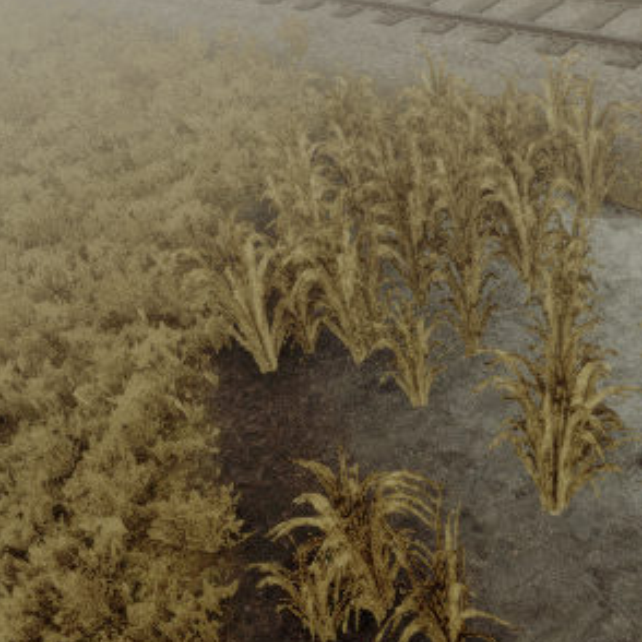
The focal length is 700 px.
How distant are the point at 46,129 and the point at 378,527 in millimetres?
10728

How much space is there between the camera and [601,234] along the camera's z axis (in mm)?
8105

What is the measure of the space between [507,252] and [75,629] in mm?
5211

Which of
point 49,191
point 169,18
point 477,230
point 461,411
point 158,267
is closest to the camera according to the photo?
point 461,411

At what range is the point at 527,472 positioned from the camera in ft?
19.7

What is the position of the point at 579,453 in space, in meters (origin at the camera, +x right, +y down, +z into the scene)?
(2.23, 1.12, 5.83)

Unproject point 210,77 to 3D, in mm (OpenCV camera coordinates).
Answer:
(-2143, -4929, 14147)

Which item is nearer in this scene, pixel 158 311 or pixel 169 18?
pixel 158 311

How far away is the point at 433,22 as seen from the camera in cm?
1215

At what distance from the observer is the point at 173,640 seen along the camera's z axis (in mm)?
5604

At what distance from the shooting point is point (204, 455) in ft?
23.0

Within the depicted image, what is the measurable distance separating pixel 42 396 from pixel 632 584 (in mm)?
5968

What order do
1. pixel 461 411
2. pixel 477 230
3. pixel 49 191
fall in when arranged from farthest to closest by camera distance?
1. pixel 49 191
2. pixel 477 230
3. pixel 461 411

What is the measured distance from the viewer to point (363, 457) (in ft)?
21.5

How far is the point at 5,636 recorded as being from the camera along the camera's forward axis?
574 cm

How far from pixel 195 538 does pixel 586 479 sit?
3.21 m

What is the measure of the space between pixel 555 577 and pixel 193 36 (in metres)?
12.9

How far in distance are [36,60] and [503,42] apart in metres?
11.4

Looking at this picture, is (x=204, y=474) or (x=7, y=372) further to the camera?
(x=7, y=372)

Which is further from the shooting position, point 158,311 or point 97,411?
point 158,311

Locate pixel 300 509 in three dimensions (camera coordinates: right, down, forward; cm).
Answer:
(-14, 164, 629)

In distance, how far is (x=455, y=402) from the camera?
22.2 feet

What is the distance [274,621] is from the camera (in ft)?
18.4
